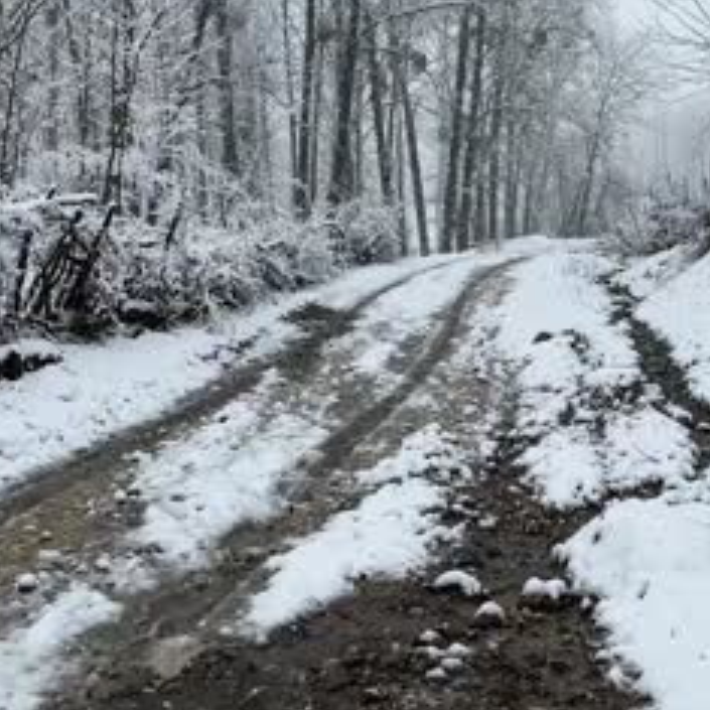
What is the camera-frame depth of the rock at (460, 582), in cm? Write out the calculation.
Edges: (433, 578), (483, 590)
Physical span across the line of sight ≈ 30.0 cm
Apparent span = √((483 - 433)² + (590 - 578)²) = 51 px
Focal length ≈ 1190 px
Distance from the camera = focal length × physical span / apparent span = 1190 × 30.0 / 51 = 700.0 cm
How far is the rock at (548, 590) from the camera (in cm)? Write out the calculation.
Edges: (521, 590), (569, 592)
Physical span across the line of sight ≈ 27.2 cm
Apparent span = √((569 - 521)² + (592 - 590)²) = 48 px
Distance from the camera = focal length × physical span / apparent span = 1190 × 27.2 / 48 = 674.3 cm
